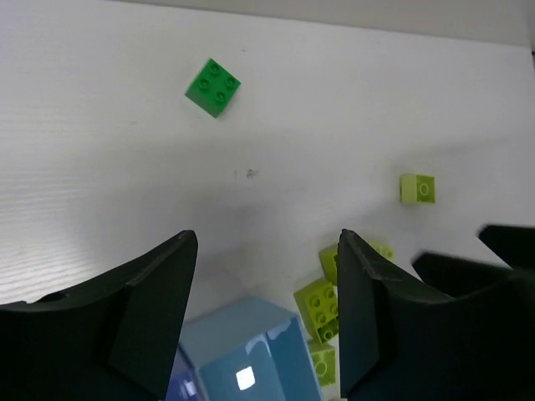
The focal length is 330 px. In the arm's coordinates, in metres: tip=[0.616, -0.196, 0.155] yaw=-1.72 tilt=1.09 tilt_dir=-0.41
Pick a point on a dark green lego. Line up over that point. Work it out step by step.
Dark green lego: pixel (214, 87)
Where the gripper would land: (187, 244)
Error right in the picture ≈ 0.010 m
Error up in the picture ≈ 0.125 m
Picture right, in the arm's axes = (cos(yaw), sin(yaw)) = (cos(-1.72), sin(-1.72)) = (-0.149, -0.989)
Picture up, in the arm's axes = (-sin(yaw), cos(yaw)) = (0.989, -0.149)
Move = error right × picture right + error up × picture up = 0.010 × (-0.149, -0.989) + 0.125 × (0.989, -0.149) = (0.122, -0.029) m
New position = tip + move = (0.616, -0.196) + (0.122, -0.029) = (0.738, -0.225) m
Length of the move = √(0.122² + (-0.029)²) = 0.125 m
Already lined up (within 0.02 m)? 0.125 ≥ 0.02, so no
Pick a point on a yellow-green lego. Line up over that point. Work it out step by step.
Yellow-green lego: pixel (316, 300)
Where the gripper would land: (187, 244)
Error right in the picture ≈ 0.112 m
Error up in the picture ≈ -0.048 m
Picture right, in the arm's axes = (cos(yaw), sin(yaw)) = (cos(-1.72), sin(-1.72)) = (-0.149, -0.989)
Picture up, in the arm's axes = (-sin(yaw), cos(yaw)) = (0.989, -0.149)
Move = error right × picture right + error up × picture up = 0.112 × (-0.149, -0.989) + (-0.048) × (0.989, -0.149) = (-0.064, -0.104) m
New position = tip + move = (0.616, -0.196) + (-0.064, -0.104) = (0.552, -0.300) m
Length of the move = √((-0.064)² + (-0.104)²) = 0.122 m
Already lined up (within 0.02 m)? 0.122 ≥ 0.02, so no
